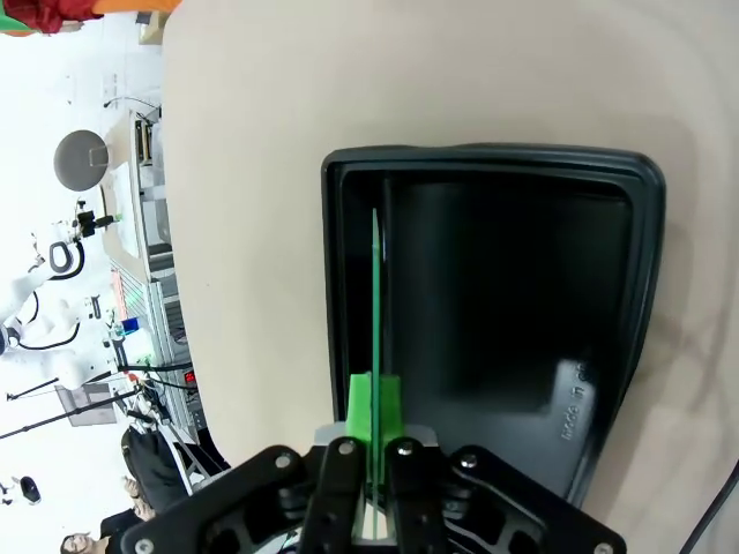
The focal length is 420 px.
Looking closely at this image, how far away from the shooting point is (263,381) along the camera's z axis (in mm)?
357

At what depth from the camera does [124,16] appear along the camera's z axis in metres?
2.132

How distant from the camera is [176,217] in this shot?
443 millimetres

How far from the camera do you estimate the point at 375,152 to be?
158mm

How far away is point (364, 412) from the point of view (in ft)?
0.414

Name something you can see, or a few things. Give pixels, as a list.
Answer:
- BCB [377,289]

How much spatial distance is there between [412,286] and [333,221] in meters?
0.049

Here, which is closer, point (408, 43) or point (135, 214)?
point (408, 43)

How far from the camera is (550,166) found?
112mm

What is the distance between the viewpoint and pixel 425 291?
0.634 feet

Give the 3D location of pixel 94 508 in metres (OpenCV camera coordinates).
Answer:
(-1.874, 1.507, 2.076)

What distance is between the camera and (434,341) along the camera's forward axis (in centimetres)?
19.6

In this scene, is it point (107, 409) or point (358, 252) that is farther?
point (107, 409)

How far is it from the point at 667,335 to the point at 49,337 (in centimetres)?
243.0

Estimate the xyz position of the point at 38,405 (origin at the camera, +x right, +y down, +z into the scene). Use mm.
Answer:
(-1920, 687, 1778)

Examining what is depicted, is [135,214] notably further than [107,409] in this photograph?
No

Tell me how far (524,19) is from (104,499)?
10.343ft

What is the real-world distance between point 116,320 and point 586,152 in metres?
2.286
